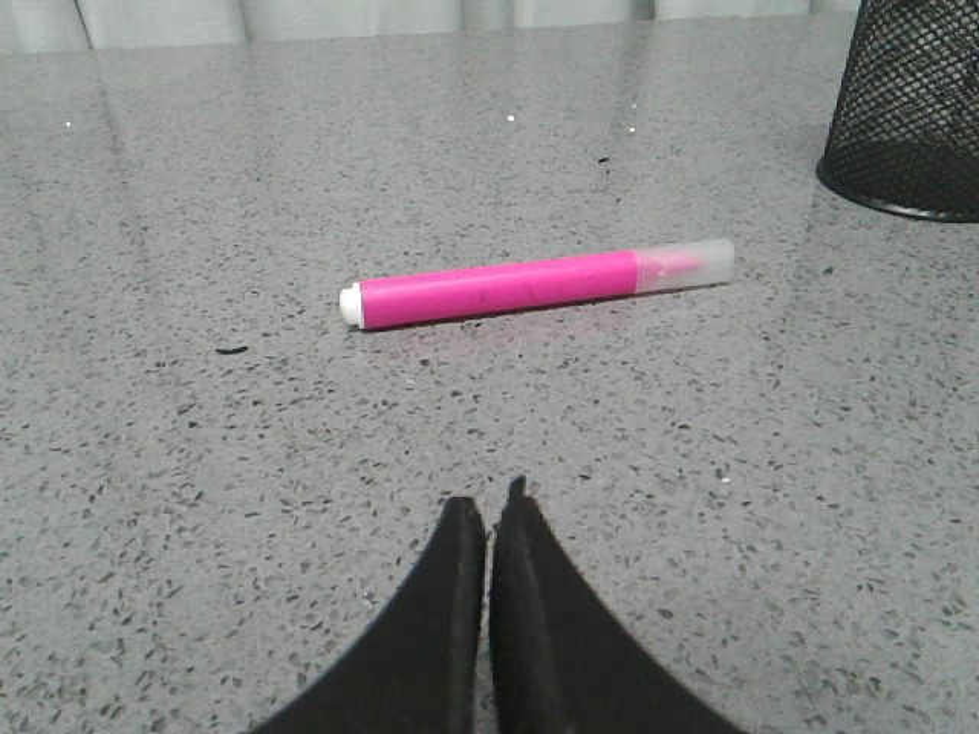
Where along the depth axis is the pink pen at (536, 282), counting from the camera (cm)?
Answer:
Approximately 24 cm
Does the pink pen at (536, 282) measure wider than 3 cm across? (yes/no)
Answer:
No
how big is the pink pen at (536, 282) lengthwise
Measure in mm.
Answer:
Approximately 136 mm
